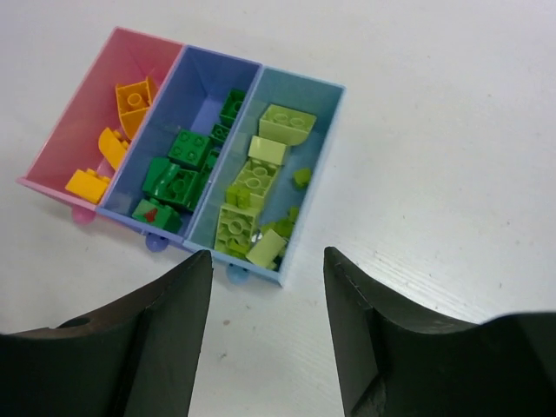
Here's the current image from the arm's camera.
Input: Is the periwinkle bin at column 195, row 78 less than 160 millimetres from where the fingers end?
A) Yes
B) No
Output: B
